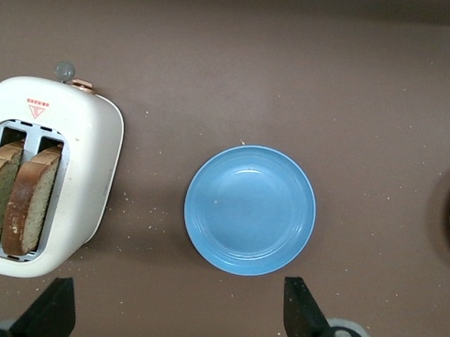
If this photo were printed on thin paper and viewed from the front, which side would the white toaster be on, left or right?
[A] right [B] left
Answer:
B
To tow the white toaster closer to the centre of the photo, which side of it should the rope be tied to, right or left?
[A] right [B] left
Answer:
A
